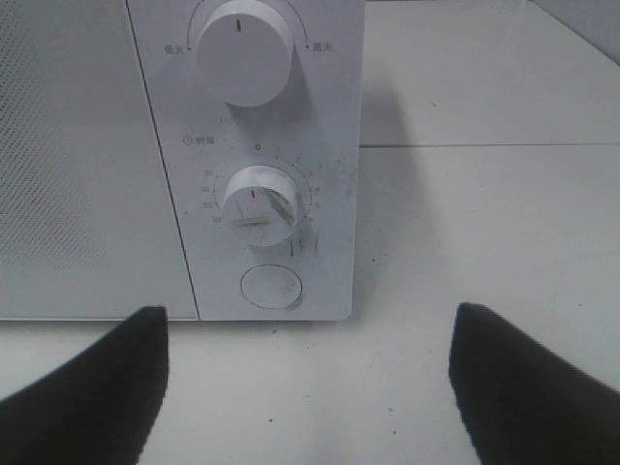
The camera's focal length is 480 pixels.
the button located at (270, 288) fingertip range: 6.4 in
the timer knob located at (259, 203) from gripper fingertips: 4.4 in
